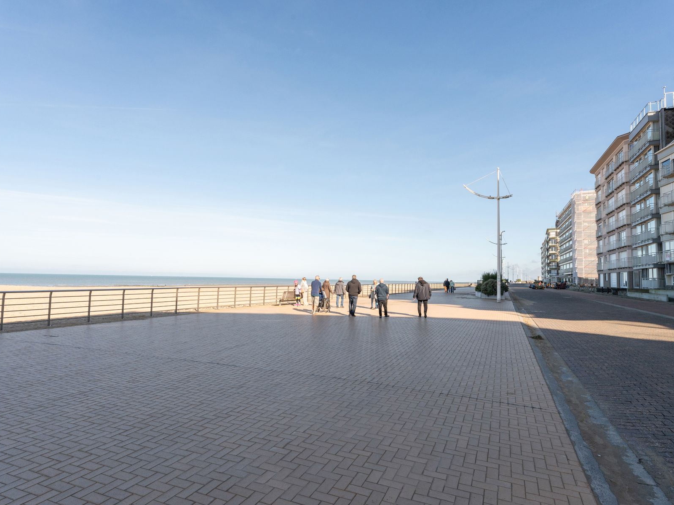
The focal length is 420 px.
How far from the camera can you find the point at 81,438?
423 centimetres

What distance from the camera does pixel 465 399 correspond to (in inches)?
221

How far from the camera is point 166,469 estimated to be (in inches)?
141

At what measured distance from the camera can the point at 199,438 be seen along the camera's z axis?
13.9 feet

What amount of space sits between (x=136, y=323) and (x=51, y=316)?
28.9ft

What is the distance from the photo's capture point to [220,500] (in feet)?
10.1

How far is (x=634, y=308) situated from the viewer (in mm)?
24612

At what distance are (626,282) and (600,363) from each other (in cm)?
5070

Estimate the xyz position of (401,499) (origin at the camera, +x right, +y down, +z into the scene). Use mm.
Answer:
(482, 1839, 3077)

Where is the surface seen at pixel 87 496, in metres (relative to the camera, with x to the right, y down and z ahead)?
(-1.87, 1.83, 3.17)

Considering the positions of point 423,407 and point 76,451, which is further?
point 423,407

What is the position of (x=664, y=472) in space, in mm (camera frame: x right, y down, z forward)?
(2922, 1969, 3645)

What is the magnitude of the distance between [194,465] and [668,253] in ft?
152

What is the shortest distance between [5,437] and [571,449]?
5622 mm

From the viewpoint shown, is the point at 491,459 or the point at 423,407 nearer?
the point at 491,459

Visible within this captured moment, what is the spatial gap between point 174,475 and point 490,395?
4.27 meters

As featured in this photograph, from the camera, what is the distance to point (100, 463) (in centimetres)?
370

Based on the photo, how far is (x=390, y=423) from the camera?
467cm

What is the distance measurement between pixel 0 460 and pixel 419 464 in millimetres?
3710

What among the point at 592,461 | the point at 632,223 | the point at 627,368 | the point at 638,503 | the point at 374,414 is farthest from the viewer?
the point at 632,223

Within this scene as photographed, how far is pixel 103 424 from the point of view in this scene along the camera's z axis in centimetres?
461

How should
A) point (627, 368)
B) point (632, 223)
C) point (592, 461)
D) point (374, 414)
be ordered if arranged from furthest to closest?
point (632, 223)
point (627, 368)
point (374, 414)
point (592, 461)

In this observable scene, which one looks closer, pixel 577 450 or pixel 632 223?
pixel 577 450
